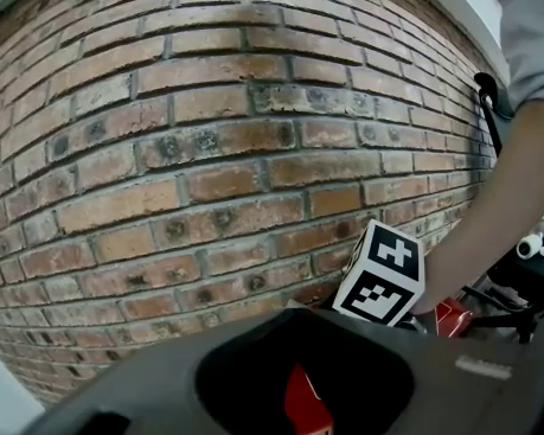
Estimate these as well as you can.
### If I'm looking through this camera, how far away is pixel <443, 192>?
Its depth is about 399 millimeters.

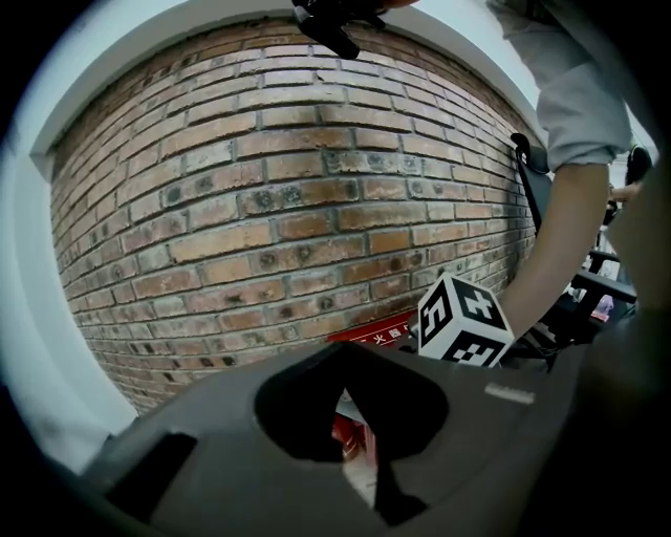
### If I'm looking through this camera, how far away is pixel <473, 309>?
Its depth is about 104 millimeters.

